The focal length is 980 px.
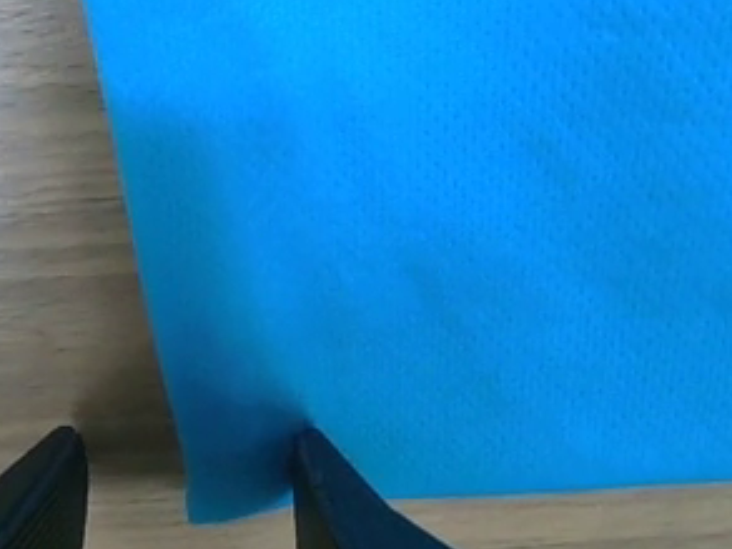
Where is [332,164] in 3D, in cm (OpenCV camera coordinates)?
(-0.5, -1.4, 13.1)

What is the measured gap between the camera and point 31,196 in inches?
5.01

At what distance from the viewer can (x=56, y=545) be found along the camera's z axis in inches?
4.56

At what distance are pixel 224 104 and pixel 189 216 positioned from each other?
0.02m

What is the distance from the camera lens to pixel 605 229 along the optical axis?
14.2 cm

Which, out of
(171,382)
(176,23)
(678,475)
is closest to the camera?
(176,23)

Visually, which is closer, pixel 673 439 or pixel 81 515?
pixel 81 515

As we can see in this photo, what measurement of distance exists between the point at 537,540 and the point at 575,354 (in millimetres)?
38

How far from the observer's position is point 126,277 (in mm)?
135

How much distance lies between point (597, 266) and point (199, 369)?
5.9 centimetres

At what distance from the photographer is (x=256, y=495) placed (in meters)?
0.15

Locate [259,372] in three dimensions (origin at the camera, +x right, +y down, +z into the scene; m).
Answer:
(-0.016, 0.014, 0.144)

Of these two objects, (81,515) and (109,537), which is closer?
(81,515)

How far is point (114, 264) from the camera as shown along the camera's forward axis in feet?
0.44

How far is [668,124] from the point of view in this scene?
0.14 meters

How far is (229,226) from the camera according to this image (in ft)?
0.43

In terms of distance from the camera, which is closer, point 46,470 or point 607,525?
point 46,470

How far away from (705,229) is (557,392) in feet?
0.10

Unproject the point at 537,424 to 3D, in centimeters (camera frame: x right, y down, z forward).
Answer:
(2.6, 2.3, 15.6)

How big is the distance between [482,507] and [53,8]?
0.336 ft

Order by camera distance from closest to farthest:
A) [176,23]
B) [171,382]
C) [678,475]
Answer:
[176,23]
[171,382]
[678,475]

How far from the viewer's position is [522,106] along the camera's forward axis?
0.13 m
